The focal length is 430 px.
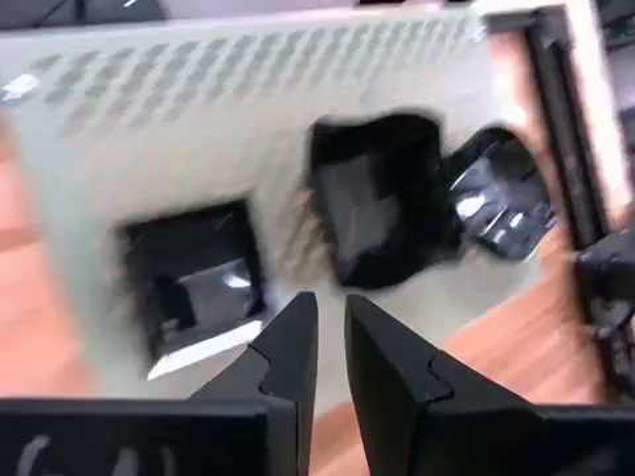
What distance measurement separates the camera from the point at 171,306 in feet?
0.610

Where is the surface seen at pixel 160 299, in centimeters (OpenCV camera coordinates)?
(-6.9, 2.7, 18.4)

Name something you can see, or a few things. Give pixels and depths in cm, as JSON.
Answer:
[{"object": "square plate", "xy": [193, 283], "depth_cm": 19.1}]

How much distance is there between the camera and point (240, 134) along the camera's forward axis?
0.737ft

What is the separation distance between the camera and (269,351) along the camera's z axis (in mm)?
72

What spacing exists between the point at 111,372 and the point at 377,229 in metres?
0.152

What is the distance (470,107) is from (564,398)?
472 mm

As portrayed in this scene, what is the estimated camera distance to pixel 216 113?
0.219m

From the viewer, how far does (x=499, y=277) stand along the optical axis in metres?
0.324

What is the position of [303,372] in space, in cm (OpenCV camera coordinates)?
(-0.2, 2.1, 6.6)

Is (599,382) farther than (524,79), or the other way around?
(599,382)

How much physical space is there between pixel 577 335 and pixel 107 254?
63.8 centimetres

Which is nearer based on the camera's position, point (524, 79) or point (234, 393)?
point (234, 393)

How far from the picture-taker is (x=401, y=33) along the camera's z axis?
28.5 cm

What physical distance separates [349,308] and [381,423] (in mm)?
28

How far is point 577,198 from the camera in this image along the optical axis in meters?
0.610

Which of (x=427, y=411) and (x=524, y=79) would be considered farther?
(x=524, y=79)

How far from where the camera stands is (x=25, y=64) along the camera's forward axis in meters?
0.175
